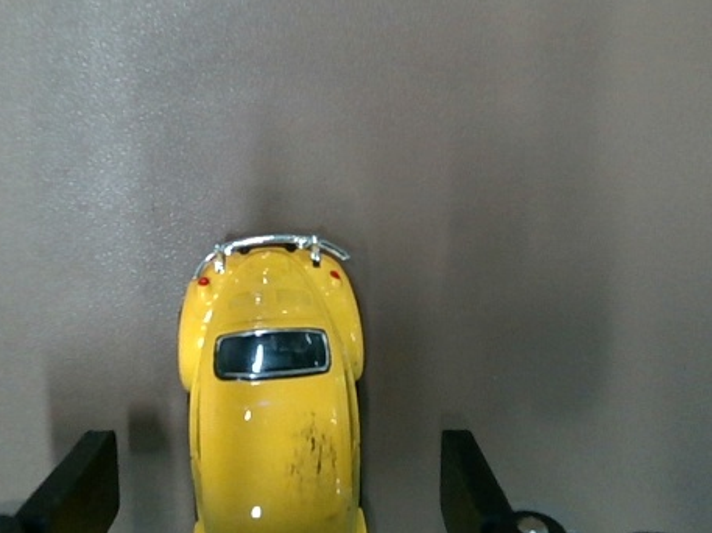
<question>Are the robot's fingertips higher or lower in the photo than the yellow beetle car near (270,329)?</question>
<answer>The robot's fingertips are lower in the photo.</answer>
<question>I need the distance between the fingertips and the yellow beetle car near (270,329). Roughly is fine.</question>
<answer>Right now, the yellow beetle car near (270,329) is 0.05 m from the gripper tips.</answer>
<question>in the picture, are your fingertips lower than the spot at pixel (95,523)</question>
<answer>No.</answer>
